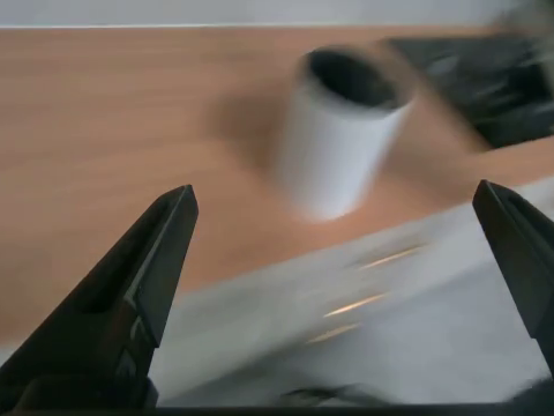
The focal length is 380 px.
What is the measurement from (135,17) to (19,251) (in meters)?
0.544

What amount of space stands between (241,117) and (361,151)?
0.948 ft

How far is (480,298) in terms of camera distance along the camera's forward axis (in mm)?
1462

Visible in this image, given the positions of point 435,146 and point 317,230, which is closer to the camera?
point 317,230

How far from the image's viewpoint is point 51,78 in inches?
25.18

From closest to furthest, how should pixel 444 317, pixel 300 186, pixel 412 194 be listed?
1. pixel 300 186
2. pixel 412 194
3. pixel 444 317

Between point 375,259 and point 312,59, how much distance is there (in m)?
0.353

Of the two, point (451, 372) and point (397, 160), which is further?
point (451, 372)

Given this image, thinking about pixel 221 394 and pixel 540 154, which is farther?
pixel 221 394

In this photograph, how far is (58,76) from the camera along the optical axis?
2.114ft

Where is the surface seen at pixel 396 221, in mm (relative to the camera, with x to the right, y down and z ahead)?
(194, 21, 595)

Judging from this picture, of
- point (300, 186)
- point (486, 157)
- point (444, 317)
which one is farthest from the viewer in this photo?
point (444, 317)

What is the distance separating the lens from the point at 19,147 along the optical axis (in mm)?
546

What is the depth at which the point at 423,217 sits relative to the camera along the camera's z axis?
61.2 centimetres

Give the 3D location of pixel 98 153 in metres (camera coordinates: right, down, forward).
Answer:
(-0.254, -0.079, 0.564)

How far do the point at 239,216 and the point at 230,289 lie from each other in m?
0.110

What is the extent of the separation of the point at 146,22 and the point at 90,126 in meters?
0.330

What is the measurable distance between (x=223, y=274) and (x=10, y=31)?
0.589m

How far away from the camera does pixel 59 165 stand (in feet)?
1.769

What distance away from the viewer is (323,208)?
0.539 metres

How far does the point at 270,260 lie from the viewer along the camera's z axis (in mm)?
507

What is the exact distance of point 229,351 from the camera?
0.864 m

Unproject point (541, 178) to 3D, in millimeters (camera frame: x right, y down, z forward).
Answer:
(563, -63, 749)
